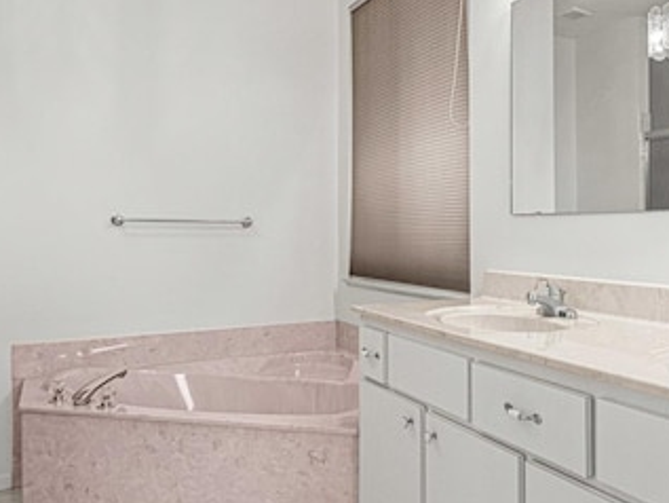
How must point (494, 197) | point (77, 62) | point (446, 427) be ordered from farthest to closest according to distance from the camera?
point (77, 62) → point (494, 197) → point (446, 427)

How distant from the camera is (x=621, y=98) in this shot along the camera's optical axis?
183cm

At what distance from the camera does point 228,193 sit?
3434mm

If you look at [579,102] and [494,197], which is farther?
[494,197]

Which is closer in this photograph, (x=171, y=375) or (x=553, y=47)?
(x=553, y=47)

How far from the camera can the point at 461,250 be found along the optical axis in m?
2.57

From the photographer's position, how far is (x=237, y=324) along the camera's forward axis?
3464 millimetres

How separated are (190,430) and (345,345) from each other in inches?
44.3

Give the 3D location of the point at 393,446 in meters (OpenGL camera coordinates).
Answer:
(0.17, -0.55, -1.97)

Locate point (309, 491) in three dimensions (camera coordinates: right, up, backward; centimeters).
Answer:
(-7, -79, -239)

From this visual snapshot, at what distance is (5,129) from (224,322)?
1.21 m

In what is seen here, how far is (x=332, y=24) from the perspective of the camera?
3.61 meters

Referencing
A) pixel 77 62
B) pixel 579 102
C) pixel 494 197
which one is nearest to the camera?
pixel 579 102

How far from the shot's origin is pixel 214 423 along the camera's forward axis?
2506mm

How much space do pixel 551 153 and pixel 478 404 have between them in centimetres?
91

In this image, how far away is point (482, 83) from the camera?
2.38 m

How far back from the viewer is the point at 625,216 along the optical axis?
5.87 ft

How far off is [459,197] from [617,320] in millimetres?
955

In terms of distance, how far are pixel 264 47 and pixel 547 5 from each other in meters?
1.74

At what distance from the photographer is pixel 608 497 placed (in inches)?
46.0

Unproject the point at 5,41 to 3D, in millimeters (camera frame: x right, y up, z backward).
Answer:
(-1291, 851, -3065)

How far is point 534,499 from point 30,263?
247 cm

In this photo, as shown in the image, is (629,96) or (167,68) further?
(167,68)
